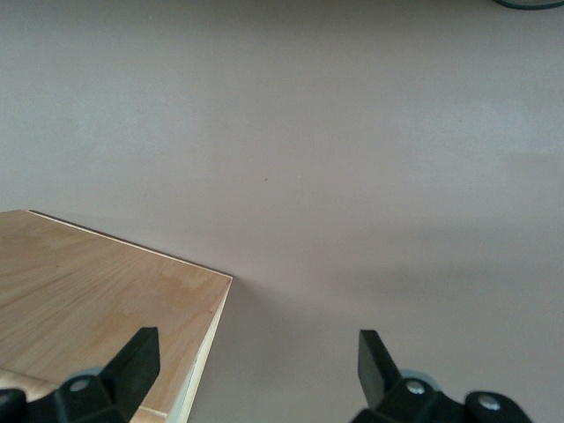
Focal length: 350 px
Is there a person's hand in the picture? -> No, there is no hand in view.
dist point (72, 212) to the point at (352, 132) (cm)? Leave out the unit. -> 47
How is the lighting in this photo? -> The lighting is soft and rather dim, with gentle shadows.
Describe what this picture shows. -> A light wooden surface with a pale edge sits at the lower left against a plain greyish background, with two black gripper fingers at the bottom and part of a dark rounded object in the top right corner.
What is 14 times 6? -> It's 84.
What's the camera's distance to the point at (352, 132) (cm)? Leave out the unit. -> 54
